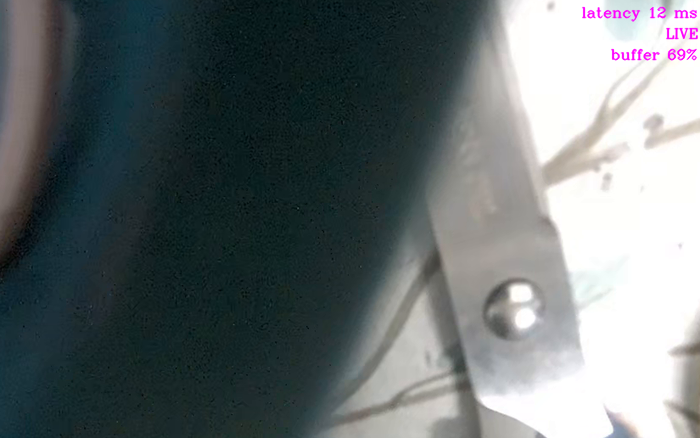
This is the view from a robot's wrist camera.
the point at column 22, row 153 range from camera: 6.9cm
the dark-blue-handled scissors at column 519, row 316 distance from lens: 6.8cm
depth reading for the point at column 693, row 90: 6.9cm
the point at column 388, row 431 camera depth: 7.6cm
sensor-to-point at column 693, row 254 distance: 7.2cm
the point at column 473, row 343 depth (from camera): 6.9cm
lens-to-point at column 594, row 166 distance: 7.1cm
